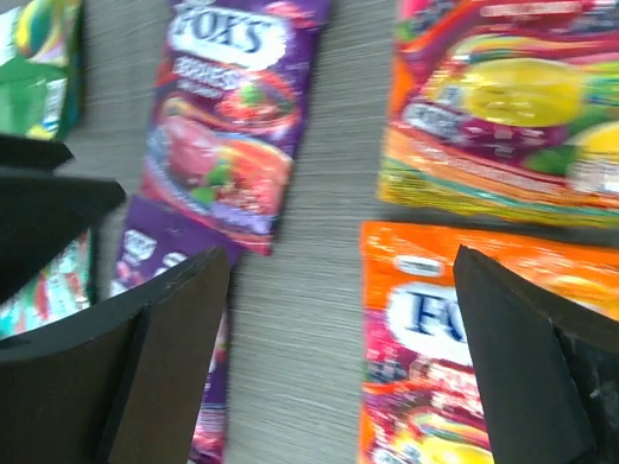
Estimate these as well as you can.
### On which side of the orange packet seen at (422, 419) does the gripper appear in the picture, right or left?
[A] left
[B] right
A

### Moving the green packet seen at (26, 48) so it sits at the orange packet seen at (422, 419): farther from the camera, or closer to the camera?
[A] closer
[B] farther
A

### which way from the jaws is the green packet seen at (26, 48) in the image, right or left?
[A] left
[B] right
A

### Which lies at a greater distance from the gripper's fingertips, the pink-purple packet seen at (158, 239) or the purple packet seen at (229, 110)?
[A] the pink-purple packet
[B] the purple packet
A

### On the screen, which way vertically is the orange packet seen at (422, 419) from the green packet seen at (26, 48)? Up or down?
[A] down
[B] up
A

